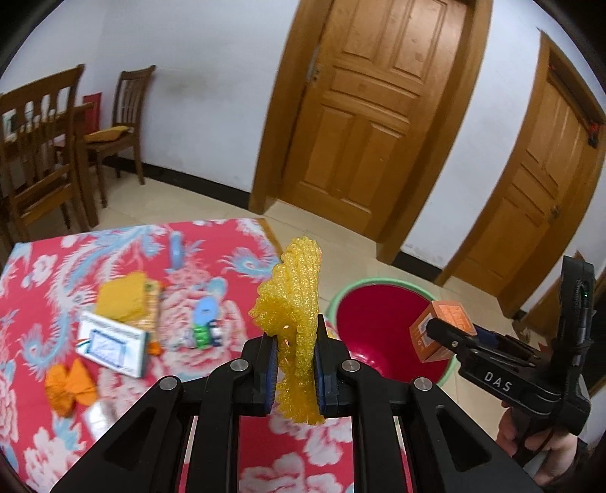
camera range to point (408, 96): 100 centimeters
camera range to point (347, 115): 120 centimeters
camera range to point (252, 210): 148 centimeters
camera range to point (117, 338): 17 centimeters
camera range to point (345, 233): 158 centimeters
